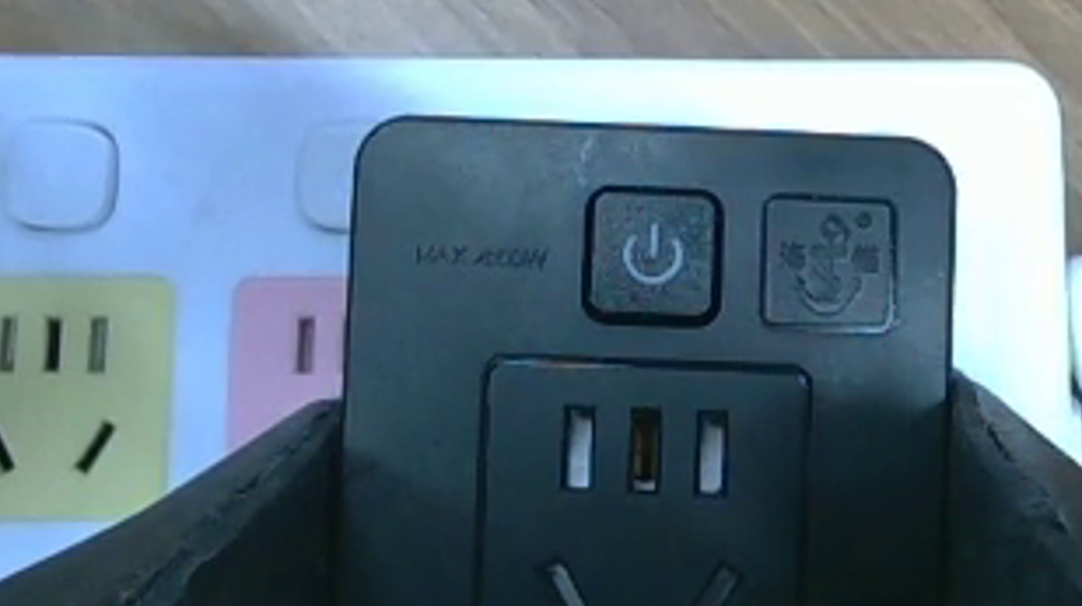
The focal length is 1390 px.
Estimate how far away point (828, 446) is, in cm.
13.3
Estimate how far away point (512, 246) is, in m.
0.134
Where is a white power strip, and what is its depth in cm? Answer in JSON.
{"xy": [120, 232], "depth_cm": 19.6}
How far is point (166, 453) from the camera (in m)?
0.193
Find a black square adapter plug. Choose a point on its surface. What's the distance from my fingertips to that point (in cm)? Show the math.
Where the fingertips would meet: pixel (644, 424), depth ~ 14.9 cm
Black square adapter plug: pixel (653, 355), depth ~ 13.3 cm
Forward = object depth - fingertip depth = 13.3 - 14.9 = -1.6 cm
Right of the fingertips ~ 0.1 cm
Down from the fingertips ~ -0.9 cm
Distance = sqrt(forward**2 + right**2 + down**2) = sqrt((-1.6)**2 + 0.1**2 + (-0.9)**2) = 1.8 cm
